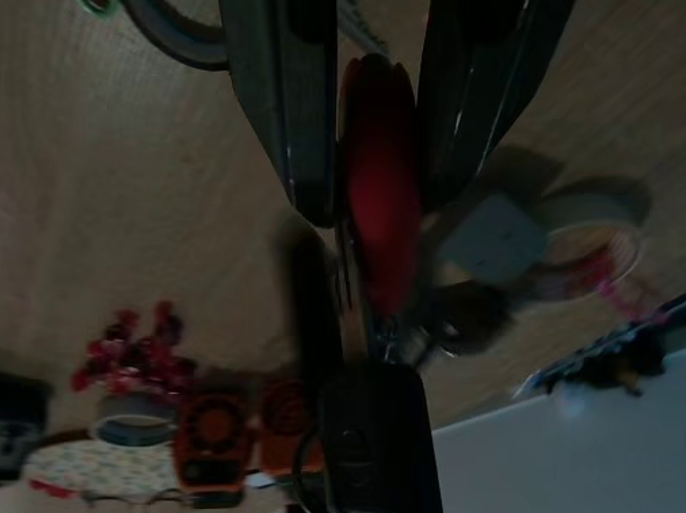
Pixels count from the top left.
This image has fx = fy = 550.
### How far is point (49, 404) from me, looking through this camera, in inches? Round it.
Roughly 18 inches.

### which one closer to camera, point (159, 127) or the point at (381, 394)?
The point at (381, 394), by the look of it.

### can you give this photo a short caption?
a gripper holding a red object above a cluttered wooden surface in low light.

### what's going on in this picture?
a dark gripper is holding something red over a dimly lit wooden surface scattered with small items, including rolls of tape and some orange and black objects.

